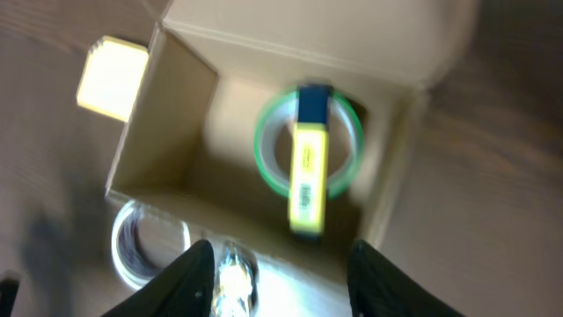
depth order the surface at (119, 271) vs the surface at (538, 112) - farther	The surface at (119, 271)
the surface at (121, 298) camera distance	31.4 cm
the surface at (367, 65) depth value	17.6 cm
the surface at (275, 219) depth	28.1 cm
d(the surface at (275, 219), the surface at (121, 298))	19.9 cm
distance from the surface at (367, 65) to the surface at (119, 271)	29.8 cm
